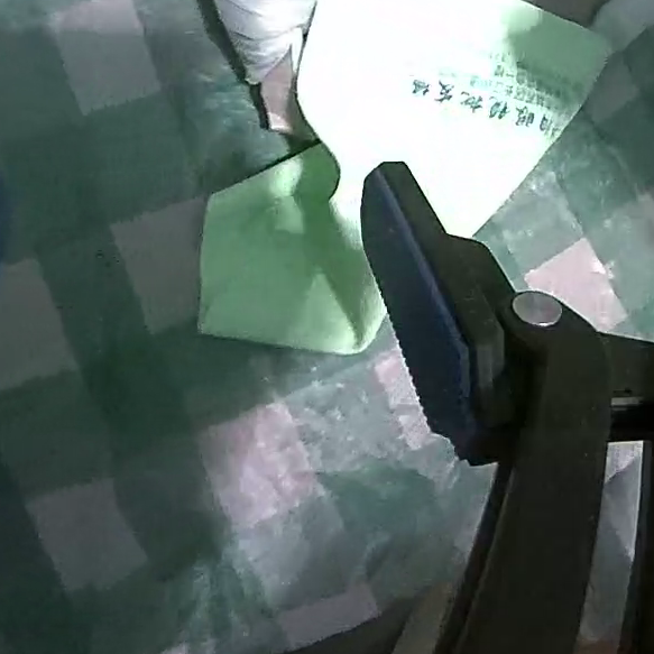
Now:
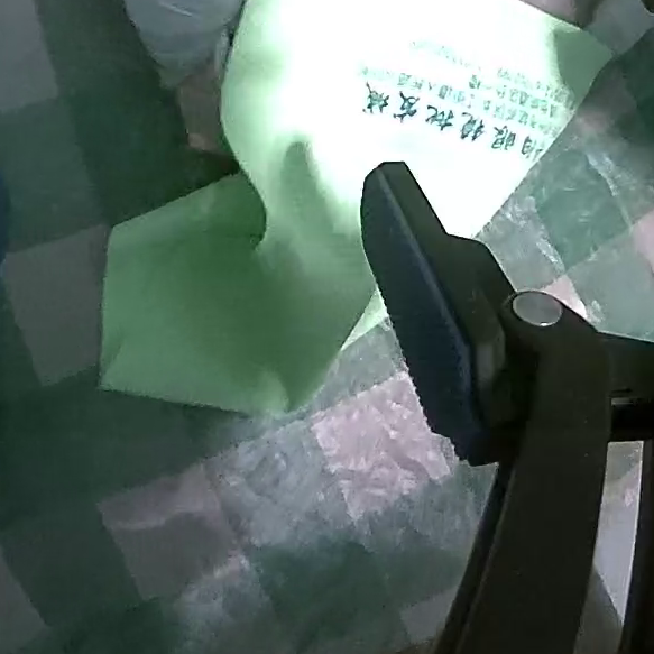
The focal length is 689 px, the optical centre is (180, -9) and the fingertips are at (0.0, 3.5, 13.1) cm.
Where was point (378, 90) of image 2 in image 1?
[421, 79]
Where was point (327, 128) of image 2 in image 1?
[382, 109]
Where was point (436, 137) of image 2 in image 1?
[469, 117]
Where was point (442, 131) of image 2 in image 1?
[474, 112]
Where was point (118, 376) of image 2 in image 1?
[213, 322]
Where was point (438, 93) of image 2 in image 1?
[469, 81]
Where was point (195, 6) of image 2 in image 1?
[278, 11]
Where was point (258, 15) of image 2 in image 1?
[323, 21]
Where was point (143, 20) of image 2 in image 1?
[234, 25]
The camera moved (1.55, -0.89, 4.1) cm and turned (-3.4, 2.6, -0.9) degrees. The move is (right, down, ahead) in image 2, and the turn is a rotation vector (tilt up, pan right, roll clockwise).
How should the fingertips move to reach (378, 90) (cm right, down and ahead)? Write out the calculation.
Match in image 1: (421, 79)
Lens distortion: small
Without the rotation = (421, 79) rotated by (3.4, -2.6, 0.9) degrees = (384, 40)
Disparity in y = 40 - 90 = -50 px
Pixels from centre = 40 - (-9) = 49 px
Depth = (focal length * move down - pixels from centre * move ahead) / disparity = (689 * (-0.89) - 49 * 4.1) / (-50) = (-613.21 - 200.9) / (-50) = -814.11 / (-50) = 16.3 cm
Right of the camera ~ 4.9 cm
Down from the camera ~ 2.4 cm
From the fingertips = (right, down, depth) - fingertips = (4.9, 2.4, 16.3) - (0.0, 3.5, 13.1) = (4.9, -1.1, 3.2) cm
Between the fingers? no
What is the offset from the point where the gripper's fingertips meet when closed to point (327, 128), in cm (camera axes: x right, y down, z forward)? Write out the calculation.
Match in image 1: (382, 109)
Lens distortion: small
Without the rotation = (382, 109) rotated by (3.4, -2.6, 0.9) degrees = (345, 69)
Disparity in y = 69 - 128 = -59 px
Pixels from centre = 69 - (-9) = 78 px
Depth = (focal length * move down - pixels from centre * move ahead) / disparity = (689 * (-0.89) - 78 * 4.1) / (-59) = (-613.21 - 319.8) / (-59) = -933.01 / (-59) = 15.8 cm
Right of the camera = (x - centre x) * depth / focal length = (327 - 180) * 15.8 / 689 = 3.4 cm
Down from the camera = (y - centre y) * depth / focal length = (128 - (-9)) * 15.8 / 689 = 3.1 cm
From the fingertips = (right, down, depth) - fingertips = (3.4, 3.1, 15.8) - (0.0, 3.5, 13.1) = (3.4, -0.4, 2.7) cm
Between the fingers? no
